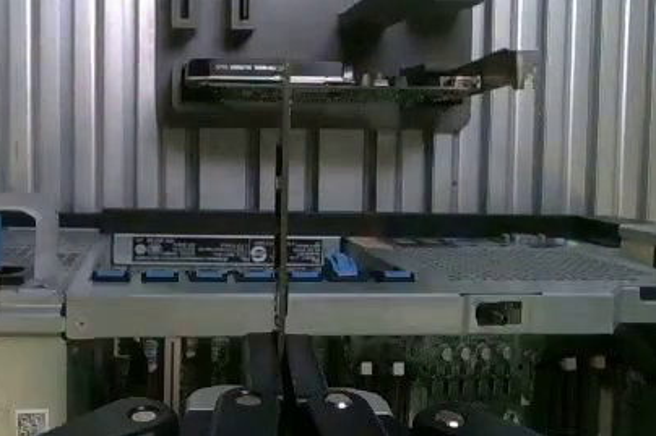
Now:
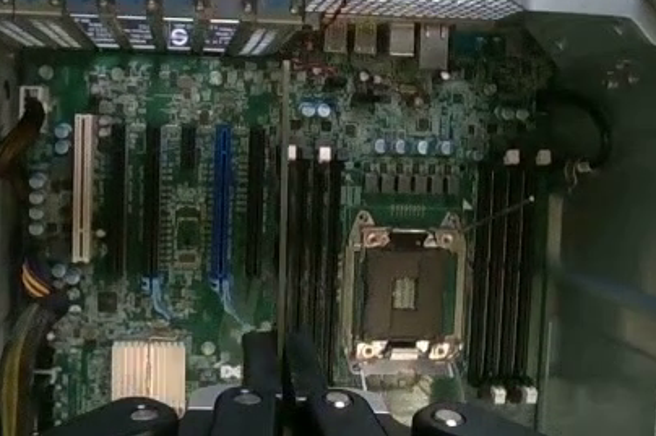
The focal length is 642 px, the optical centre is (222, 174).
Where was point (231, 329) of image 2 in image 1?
out of view
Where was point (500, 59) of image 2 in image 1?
hidden
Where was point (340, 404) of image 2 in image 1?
on the gripper
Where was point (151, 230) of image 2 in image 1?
out of view
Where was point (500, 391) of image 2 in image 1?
out of view
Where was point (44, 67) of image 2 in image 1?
hidden
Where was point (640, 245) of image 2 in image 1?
out of view
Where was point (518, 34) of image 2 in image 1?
hidden
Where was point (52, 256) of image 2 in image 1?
out of view
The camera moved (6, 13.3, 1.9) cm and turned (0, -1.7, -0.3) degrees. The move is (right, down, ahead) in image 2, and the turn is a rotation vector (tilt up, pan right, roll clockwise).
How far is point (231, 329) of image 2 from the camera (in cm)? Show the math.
Match in image 1: out of view, so can't triangulate
Estimated depth ≈ 39.1 cm
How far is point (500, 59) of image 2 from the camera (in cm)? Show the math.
Match in image 1: hidden, so can't triangulate
Estimated depth ≈ 39.5 cm
